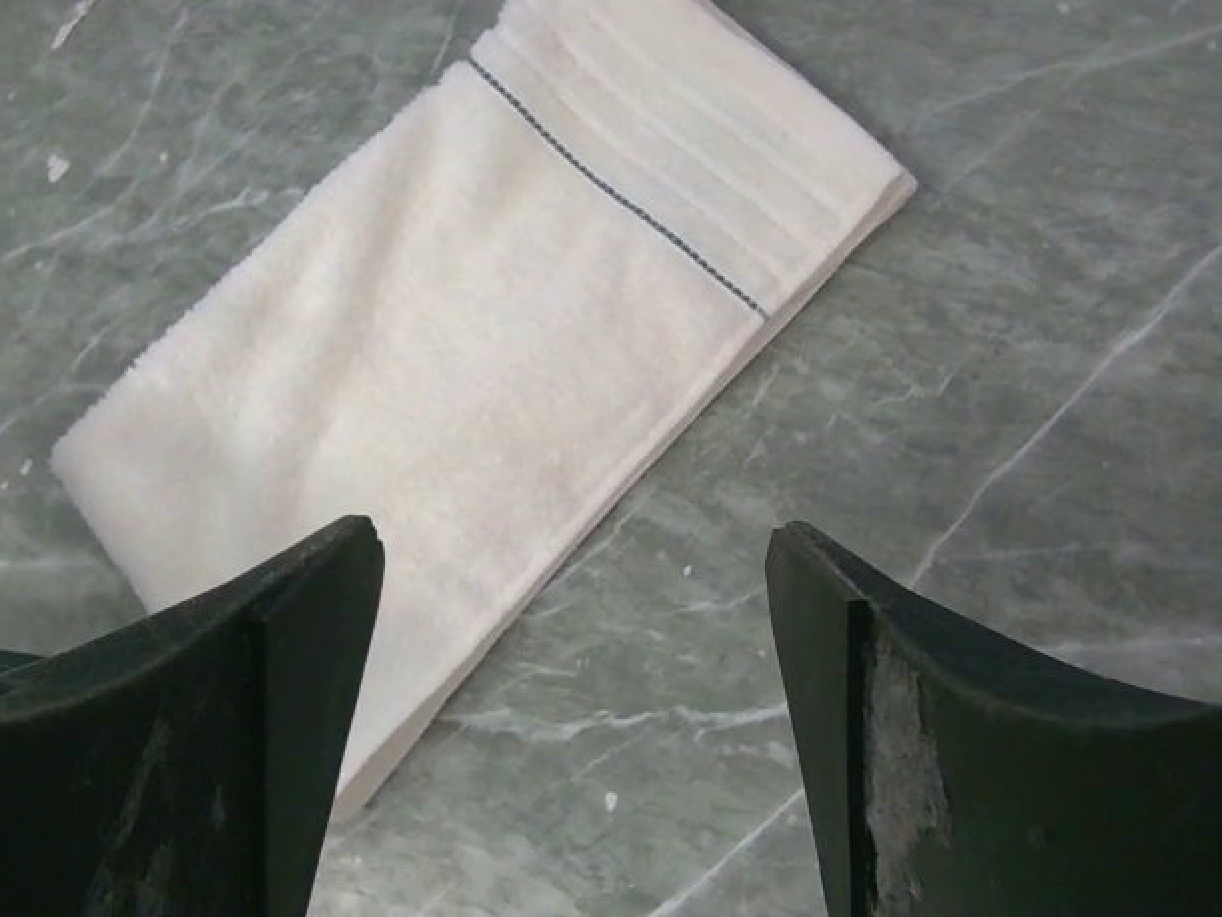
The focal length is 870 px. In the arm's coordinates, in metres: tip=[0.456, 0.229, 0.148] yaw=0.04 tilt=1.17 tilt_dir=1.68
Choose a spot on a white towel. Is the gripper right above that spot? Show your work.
White towel: at (462, 346)
Spot straight below the gripper: (662, 614)
Offset right in the picture ≈ -0.063 m
Offset up in the picture ≈ 0.090 m
Picture right, in the arm's axes = (cos(yaw), sin(yaw)) = (cos(0.04), sin(0.04)) = (0.999, 0.040)
Picture up, in the arm's axes = (-sin(yaw), cos(yaw)) = (-0.040, 0.999)
Move = offset right * picture right + offset up * picture up = -0.063 * (0.999, 0.040) + 0.090 * (-0.040, 0.999) = (-0.067, 0.087) m
New position = tip + move = (0.456, 0.229) + (-0.067, 0.087) = (0.389, 0.316) m
Distance to move = sqrt((-0.067)^2 + 0.087^2) = 0.110 m
Lined up (within 0.02 m)? 0.110 >= 0.02, so no
